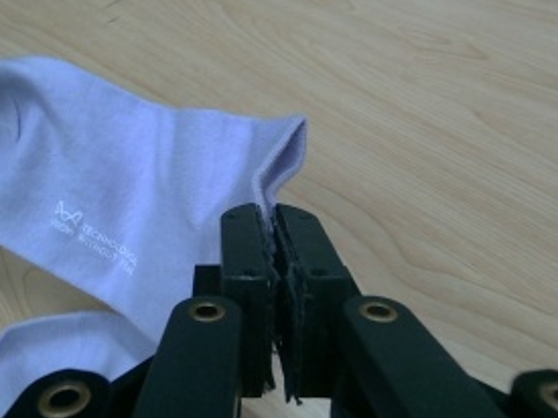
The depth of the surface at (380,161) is 24.9cm.
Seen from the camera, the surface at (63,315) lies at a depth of 19.1cm.
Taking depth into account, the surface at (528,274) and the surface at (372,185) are 8.0cm apart.
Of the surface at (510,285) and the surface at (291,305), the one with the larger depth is the surface at (510,285).
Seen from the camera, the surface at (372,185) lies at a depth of 23.9cm.
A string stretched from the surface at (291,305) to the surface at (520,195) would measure 19.4cm.
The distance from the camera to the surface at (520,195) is 23.4cm.
